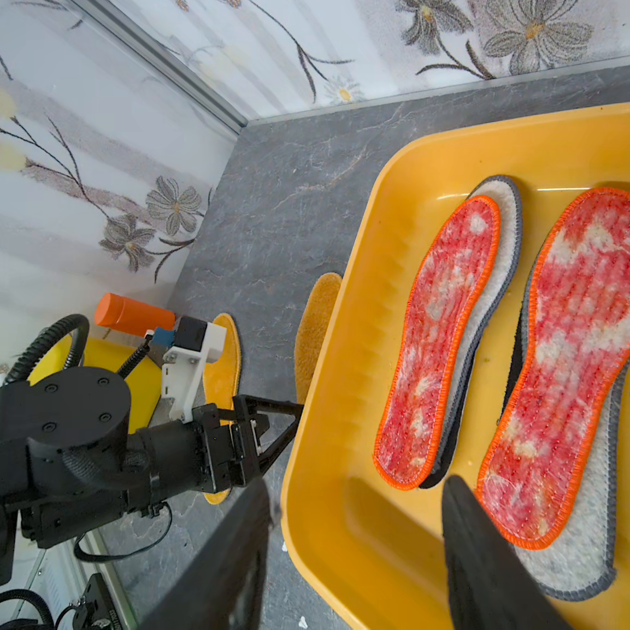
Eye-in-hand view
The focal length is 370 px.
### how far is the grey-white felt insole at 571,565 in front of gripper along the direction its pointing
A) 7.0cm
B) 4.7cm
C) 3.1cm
A

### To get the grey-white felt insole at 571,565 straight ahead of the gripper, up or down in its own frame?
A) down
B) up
A

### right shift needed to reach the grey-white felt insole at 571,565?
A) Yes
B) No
A

